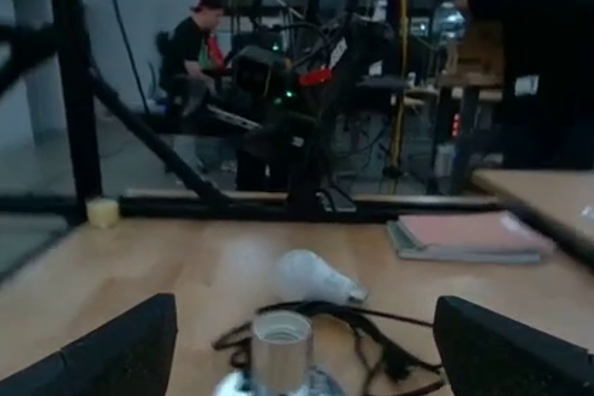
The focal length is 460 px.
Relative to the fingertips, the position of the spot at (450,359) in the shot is lower.
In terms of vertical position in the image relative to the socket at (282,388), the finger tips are further up.
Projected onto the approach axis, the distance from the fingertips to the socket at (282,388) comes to 154 millimeters.
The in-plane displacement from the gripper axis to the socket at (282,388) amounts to 4 millimeters to the right and 149 millimeters down.
